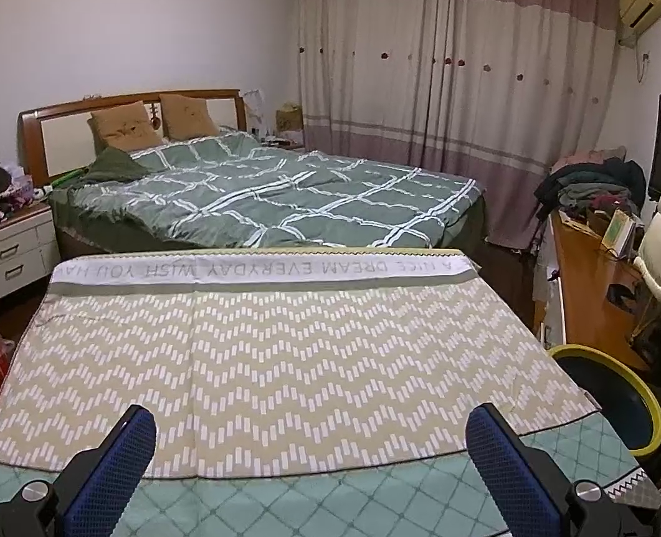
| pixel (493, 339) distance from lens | 44 cm |
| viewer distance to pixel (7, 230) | 136 cm |
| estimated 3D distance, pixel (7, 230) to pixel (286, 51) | 303 cm |
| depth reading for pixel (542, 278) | 180 cm |
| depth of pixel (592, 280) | 112 cm |
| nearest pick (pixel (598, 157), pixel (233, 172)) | pixel (233, 172) |
